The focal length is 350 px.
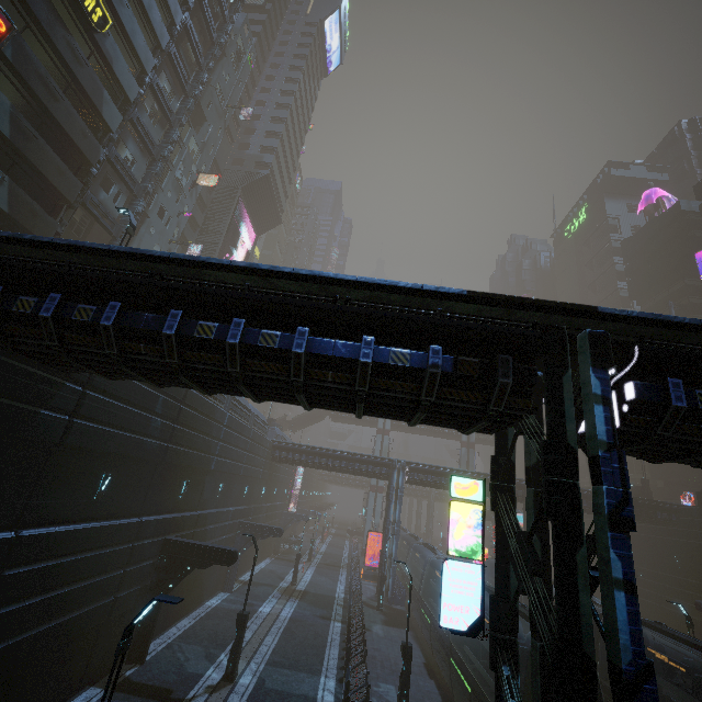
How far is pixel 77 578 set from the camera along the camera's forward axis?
11875mm

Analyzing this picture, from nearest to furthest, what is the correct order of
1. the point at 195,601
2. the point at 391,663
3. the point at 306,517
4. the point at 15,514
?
the point at 15,514 < the point at 391,663 < the point at 195,601 < the point at 306,517

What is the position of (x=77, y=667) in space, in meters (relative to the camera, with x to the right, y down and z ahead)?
(-9.95, 11.51, 12.77)

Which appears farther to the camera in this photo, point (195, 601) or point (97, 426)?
point (195, 601)

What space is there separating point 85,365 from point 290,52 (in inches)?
2674

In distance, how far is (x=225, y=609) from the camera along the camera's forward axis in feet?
76.5

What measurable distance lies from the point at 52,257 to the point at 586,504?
137 ft

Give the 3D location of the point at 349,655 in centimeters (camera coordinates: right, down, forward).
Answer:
(-8, 1514, 1745)

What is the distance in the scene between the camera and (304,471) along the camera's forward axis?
5941 centimetres

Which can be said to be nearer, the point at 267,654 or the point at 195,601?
the point at 267,654

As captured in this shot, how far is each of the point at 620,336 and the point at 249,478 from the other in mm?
29283

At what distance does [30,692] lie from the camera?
35.7 ft

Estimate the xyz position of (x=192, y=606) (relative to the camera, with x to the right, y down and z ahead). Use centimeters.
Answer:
(-997, 1604, 2208)

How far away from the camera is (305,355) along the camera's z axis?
7.07 meters

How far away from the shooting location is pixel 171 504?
17797mm

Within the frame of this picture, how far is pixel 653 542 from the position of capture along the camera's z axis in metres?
35.2

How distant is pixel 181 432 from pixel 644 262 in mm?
70573

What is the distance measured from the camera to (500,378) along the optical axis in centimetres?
663

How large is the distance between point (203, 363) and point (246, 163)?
48.0m

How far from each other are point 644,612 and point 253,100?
258ft

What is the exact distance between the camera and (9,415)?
884 cm

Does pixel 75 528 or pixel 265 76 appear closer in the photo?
pixel 75 528

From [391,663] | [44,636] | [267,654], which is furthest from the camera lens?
[391,663]
